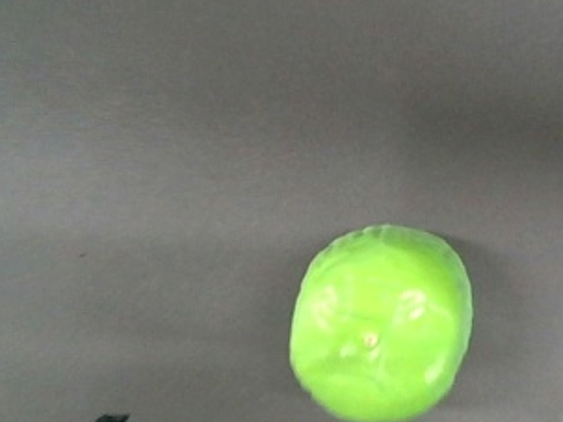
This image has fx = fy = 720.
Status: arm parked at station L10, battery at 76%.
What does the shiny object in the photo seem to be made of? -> Smooth, glossy plastic or rubber
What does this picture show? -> A bright green, rounded, glossy object sits on a plain grey surface, with a small dark shape at the bottom edge.
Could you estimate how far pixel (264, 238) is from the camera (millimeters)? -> 317
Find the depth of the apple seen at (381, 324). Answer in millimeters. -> 237
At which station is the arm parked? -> L10
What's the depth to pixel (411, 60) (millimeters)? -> 303
